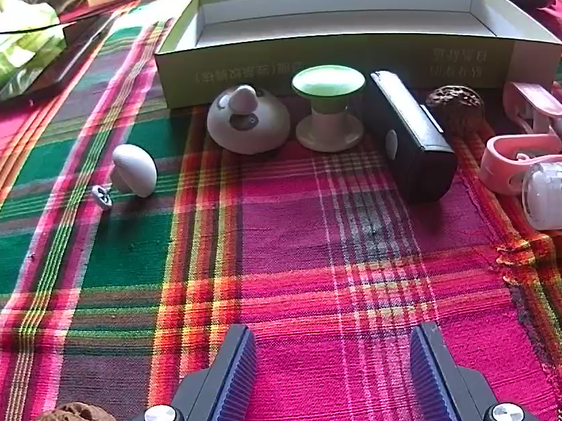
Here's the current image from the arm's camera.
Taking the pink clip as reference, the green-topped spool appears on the left side in the photo.
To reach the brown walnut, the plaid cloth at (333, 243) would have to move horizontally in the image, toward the left.
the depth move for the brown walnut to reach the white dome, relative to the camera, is farther
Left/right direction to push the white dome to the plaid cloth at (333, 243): right.
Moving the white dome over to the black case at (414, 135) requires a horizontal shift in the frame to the right.
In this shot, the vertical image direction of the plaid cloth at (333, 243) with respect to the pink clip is down.
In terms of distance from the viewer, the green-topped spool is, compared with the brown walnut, farther.
